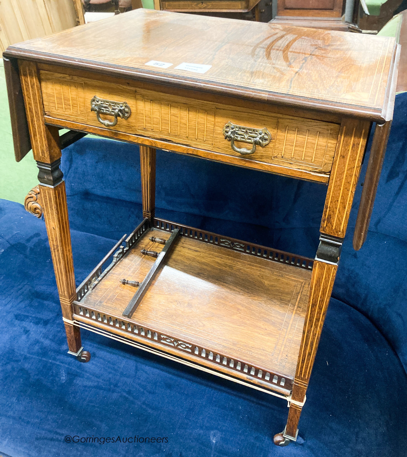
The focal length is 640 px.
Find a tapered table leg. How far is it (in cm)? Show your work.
Pixel: (53, 199)
Endpoints: (28, 62), (82, 359)
Size in pixels = √((82 − 28)² + (359 − 62)²) = 302 px
True size ≈ 55.0 cm
Distance from the camera = focal length × true size / size in pixels = 640 × 55.0 / 302 = 116.6 cm
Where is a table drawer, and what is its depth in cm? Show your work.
Pixel: (193, 121)
Endpoints: (42, 91), (332, 151)
Size in pixels = √((332 − 42)² + (151 − 91)²) = 296 px
True size ≈ 46.4 cm
Distance from the camera = focal length × true size / size in pixels = 640 × 46.4 / 296 = 100.3 cm
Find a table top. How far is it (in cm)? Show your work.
Pixel: (233, 58)
Endpoints: (13, 45), (392, 75)
Size in pixels = √((392 − 13)² + (75 − 45)²) = 380 px
True size ≈ 62.3 cm
Distance from the camera = focal length × true size / size in pixels = 640 × 62.3 / 380 = 104.9 cm
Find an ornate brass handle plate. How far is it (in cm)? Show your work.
Pixel: (246, 137)
Endpoints: (223, 133), (270, 140)
Size in pixels = √((270 − 223)² + (140 − 133)²) = 48 px
True size ≈ 7.2 cm
Distance from the camera = focal length × true size / size in pixels = 640 × 7.2 / 48 = 96.0 cm
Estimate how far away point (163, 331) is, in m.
1.237
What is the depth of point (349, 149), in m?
0.919
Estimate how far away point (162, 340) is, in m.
1.248
